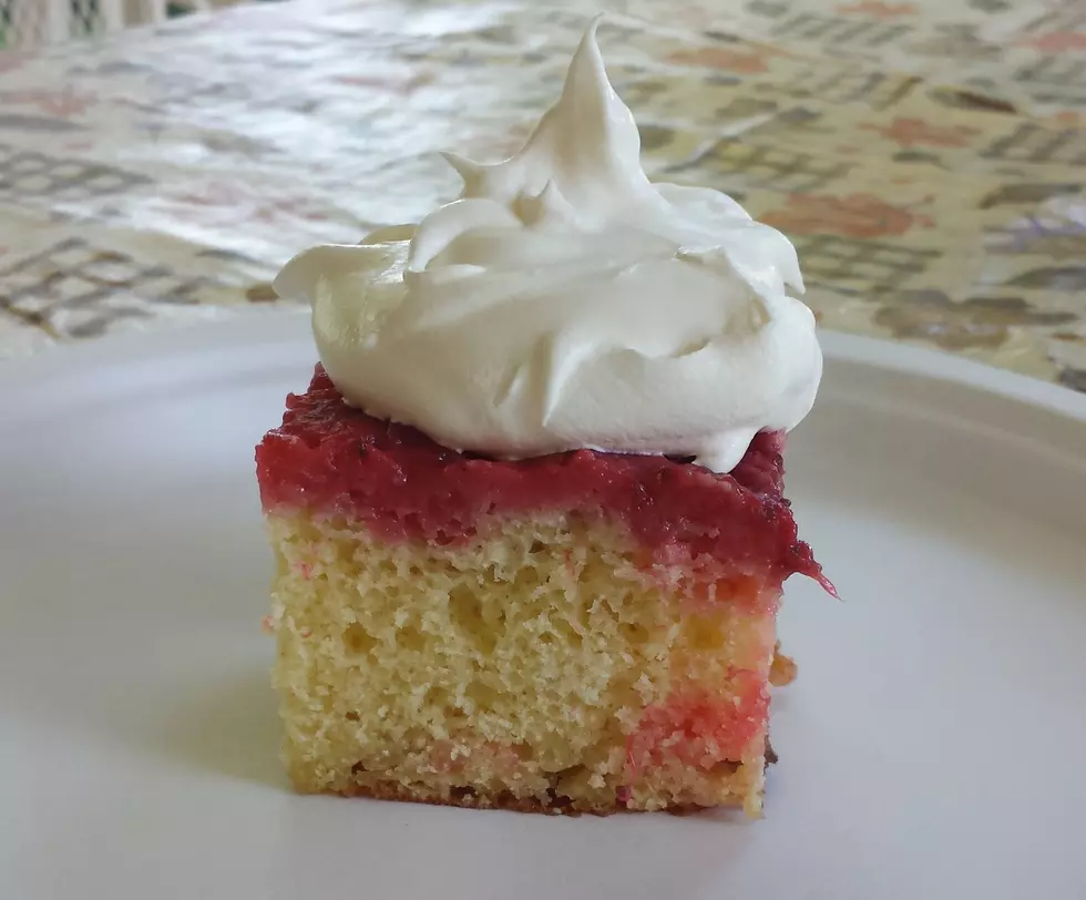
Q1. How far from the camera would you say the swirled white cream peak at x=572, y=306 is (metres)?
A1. 0.191

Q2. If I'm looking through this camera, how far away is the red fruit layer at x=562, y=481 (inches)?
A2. 7.5

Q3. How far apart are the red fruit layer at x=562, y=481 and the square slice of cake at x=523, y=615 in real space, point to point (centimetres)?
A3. 1.9

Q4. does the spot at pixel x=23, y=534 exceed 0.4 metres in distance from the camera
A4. no

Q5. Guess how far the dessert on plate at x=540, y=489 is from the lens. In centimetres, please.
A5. 19.1

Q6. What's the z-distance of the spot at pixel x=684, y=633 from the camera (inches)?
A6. 7.8

